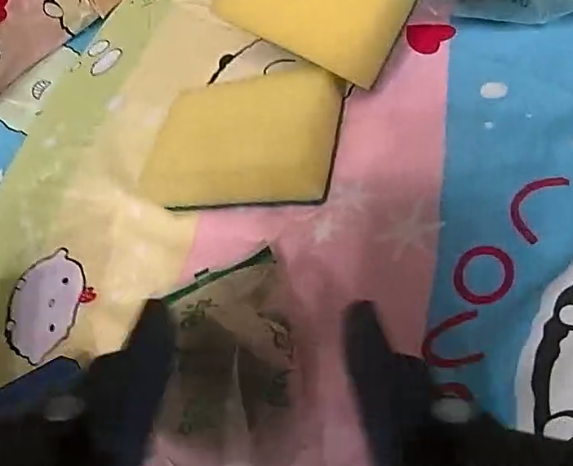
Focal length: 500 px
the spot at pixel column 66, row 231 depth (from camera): 11.5 in
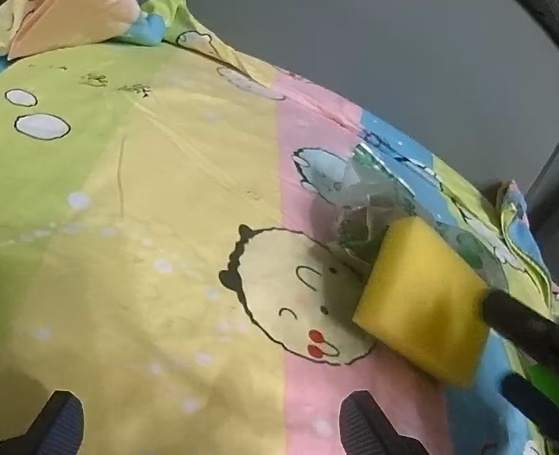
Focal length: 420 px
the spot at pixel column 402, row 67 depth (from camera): 20.9 in
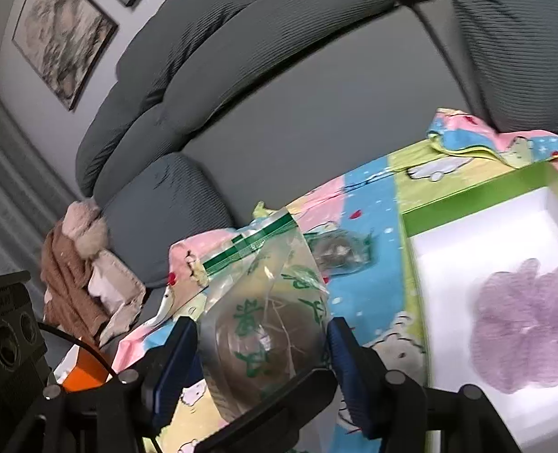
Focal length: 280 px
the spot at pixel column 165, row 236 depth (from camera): 29.5 in
